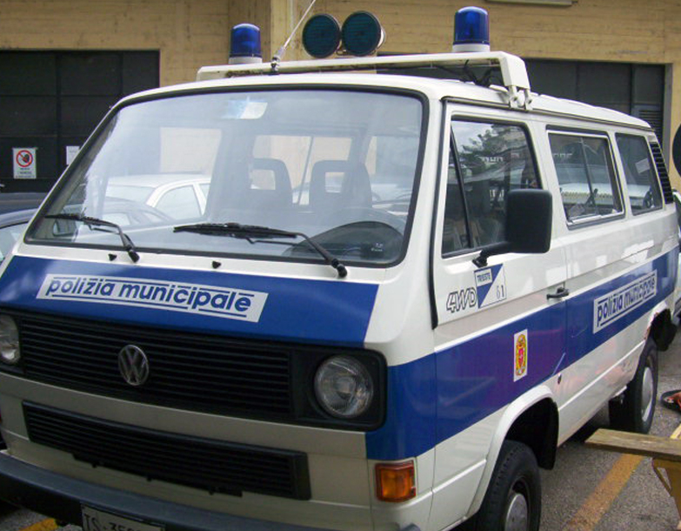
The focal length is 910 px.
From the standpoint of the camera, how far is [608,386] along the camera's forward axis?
5417 mm

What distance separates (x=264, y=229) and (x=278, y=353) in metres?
0.61

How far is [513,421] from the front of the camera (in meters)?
3.91

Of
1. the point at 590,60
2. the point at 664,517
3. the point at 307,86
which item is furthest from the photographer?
the point at 590,60

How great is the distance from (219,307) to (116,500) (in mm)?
888

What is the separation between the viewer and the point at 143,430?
11.4 feet

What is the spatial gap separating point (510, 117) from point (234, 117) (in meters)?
1.27

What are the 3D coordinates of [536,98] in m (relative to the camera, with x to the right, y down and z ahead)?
(0.99, -0.84, 4.59)

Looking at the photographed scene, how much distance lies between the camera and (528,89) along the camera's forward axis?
4.42 m

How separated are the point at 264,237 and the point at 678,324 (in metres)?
8.65

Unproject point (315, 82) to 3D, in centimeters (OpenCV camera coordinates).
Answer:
(-11, -79, 397)

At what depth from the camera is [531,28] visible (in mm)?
15558

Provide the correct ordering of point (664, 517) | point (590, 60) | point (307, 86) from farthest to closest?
point (590, 60) → point (664, 517) → point (307, 86)

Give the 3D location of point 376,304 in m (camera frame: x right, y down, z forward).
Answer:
(0.12, 0.13, 3.16)

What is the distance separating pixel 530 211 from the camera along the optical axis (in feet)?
11.8

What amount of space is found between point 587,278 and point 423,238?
1749 mm

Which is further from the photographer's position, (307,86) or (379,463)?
(307,86)

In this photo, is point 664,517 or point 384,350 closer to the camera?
point 384,350

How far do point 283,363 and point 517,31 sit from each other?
13456 millimetres

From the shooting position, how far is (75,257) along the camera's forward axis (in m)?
3.88

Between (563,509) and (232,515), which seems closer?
(232,515)

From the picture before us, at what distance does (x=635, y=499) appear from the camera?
211 inches

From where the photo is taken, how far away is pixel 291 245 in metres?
3.51
